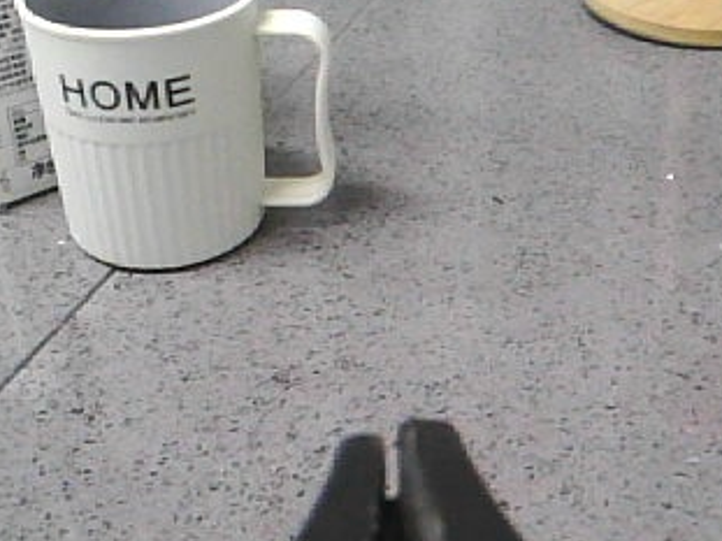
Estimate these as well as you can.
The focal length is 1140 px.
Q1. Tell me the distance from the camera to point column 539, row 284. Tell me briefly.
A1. Close to 16.1 in.

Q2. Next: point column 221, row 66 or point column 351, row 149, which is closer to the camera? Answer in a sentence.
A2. Point column 221, row 66 is closest.

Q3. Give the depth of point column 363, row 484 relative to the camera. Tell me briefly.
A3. Roughly 4.0 in from the viewpoint.

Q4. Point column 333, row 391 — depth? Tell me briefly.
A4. 14.4 in from the camera.

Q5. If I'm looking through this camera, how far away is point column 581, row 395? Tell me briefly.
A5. Roughly 14.2 in from the viewpoint.

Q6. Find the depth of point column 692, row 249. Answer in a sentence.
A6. It's about 16.7 in away.

